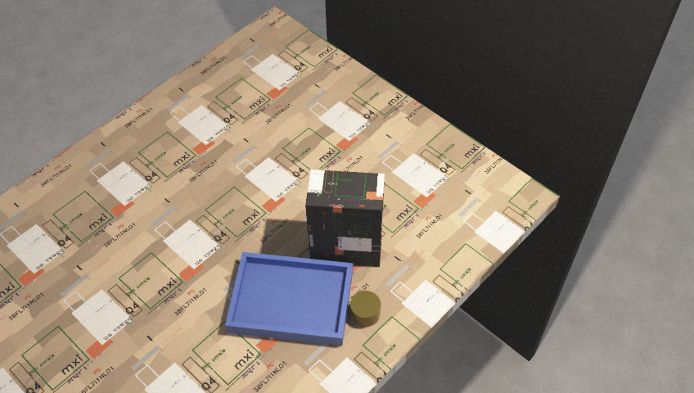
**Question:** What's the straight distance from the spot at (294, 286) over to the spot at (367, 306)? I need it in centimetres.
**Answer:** 11

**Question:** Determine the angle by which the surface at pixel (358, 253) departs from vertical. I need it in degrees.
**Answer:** 0

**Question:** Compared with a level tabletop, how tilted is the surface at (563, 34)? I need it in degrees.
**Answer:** 90

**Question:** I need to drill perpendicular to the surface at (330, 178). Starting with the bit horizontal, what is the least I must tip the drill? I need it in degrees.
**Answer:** 90

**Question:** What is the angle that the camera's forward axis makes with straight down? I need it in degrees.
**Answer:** 36

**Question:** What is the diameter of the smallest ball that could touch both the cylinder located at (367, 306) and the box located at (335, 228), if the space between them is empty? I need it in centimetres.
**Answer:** 5

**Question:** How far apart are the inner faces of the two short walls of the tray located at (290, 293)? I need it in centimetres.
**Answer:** 14

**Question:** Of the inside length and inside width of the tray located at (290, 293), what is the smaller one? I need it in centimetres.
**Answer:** 10

